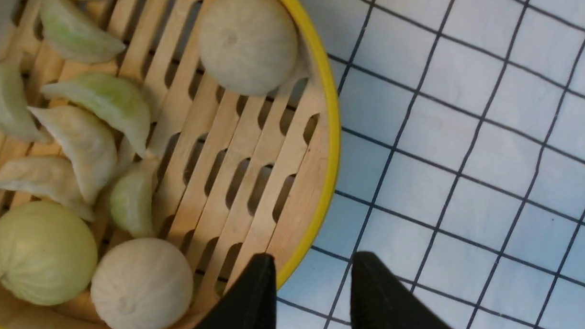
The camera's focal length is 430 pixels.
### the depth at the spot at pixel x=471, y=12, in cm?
28.6 cm

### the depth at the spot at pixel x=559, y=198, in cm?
30.0 cm

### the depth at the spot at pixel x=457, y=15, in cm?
28.5 cm

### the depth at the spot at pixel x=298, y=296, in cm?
28.7 cm

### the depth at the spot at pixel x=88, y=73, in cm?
22.8 cm

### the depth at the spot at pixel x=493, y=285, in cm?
29.9 cm

